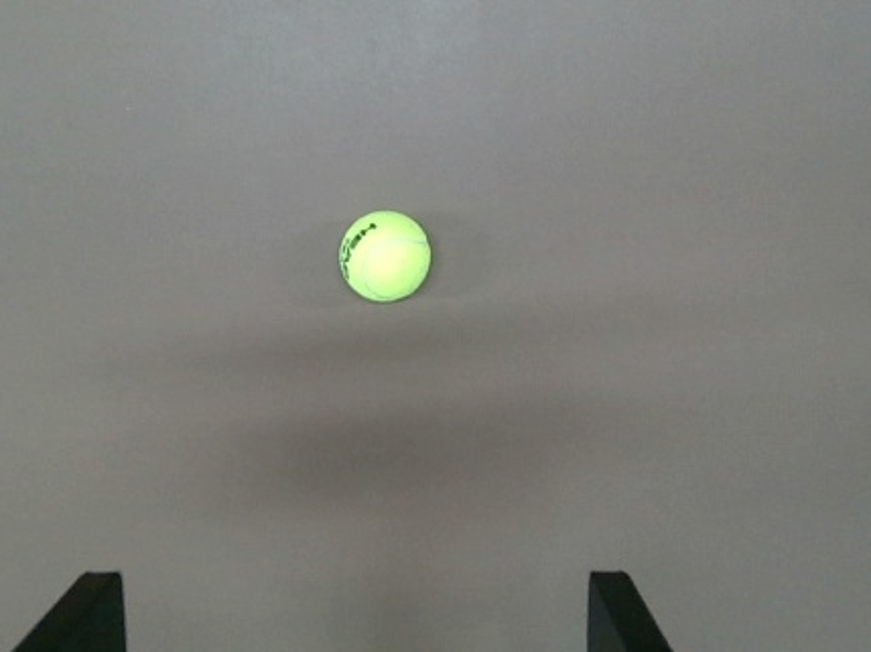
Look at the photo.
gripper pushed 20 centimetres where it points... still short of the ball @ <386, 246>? Yes.
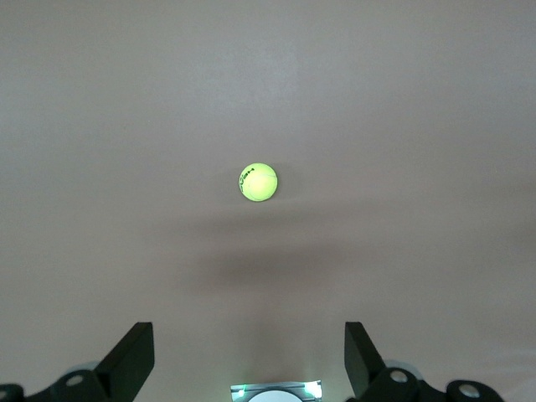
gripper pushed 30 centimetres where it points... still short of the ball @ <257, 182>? Yes.
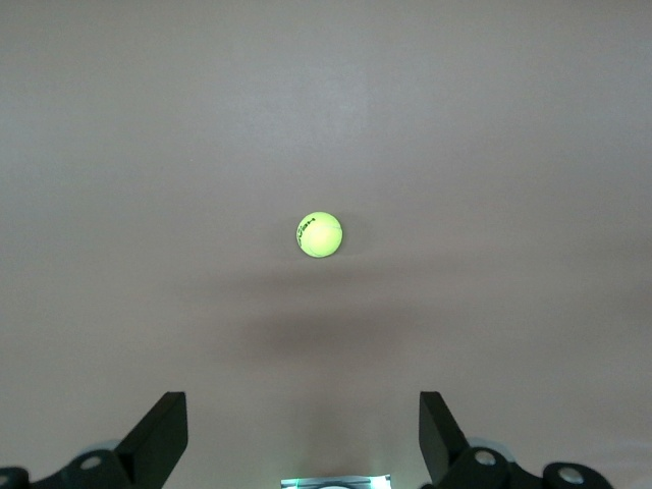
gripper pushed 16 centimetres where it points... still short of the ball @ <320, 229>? Yes.
